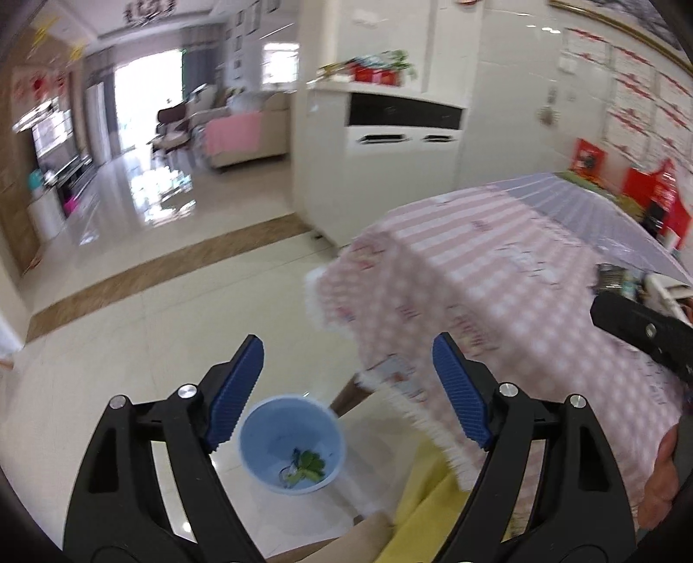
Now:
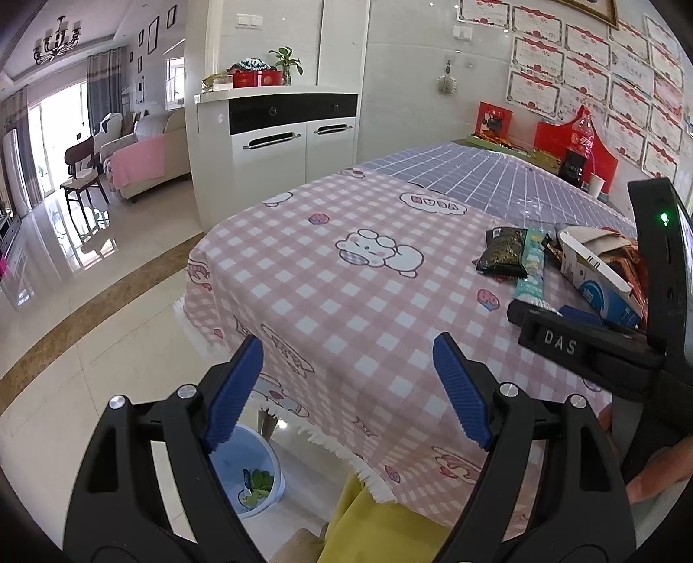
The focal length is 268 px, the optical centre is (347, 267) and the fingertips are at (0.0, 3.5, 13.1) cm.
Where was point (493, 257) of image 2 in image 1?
[605, 286]
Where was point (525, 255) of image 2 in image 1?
[622, 290]
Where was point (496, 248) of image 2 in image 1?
[606, 280]
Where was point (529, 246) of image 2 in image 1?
[625, 284]
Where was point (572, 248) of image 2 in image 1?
[657, 290]
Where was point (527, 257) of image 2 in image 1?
[623, 291]
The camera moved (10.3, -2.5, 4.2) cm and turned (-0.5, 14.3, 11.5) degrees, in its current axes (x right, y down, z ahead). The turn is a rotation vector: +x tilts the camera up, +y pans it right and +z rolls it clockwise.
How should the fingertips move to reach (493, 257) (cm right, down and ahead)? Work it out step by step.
In image 1: (605, 286)
Lens distortion: too large to triangulate
Depth by eye ≈ 23.4 cm
Right of the camera ≈ 14.2 cm
Down from the camera ≈ -0.9 cm
From the fingertips = (right, down, depth) - fingertips = (14.2, -0.9, 23.4) - (0.0, 3.5, 13.1) = (14.2, -4.4, 10.3) cm
Between the fingers? no
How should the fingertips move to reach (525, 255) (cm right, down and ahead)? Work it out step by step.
In image 1: (622, 290)
Lens distortion: too large to triangulate
Depth by eye ≈ 24.9 cm
Right of the camera ≈ 19.7 cm
Down from the camera ≈ -1.3 cm
From the fingertips = (right, down, depth) - fingertips = (19.7, -1.3, 24.9) - (0.0, 3.5, 13.1) = (19.7, -4.8, 11.8) cm
Between the fingers? no
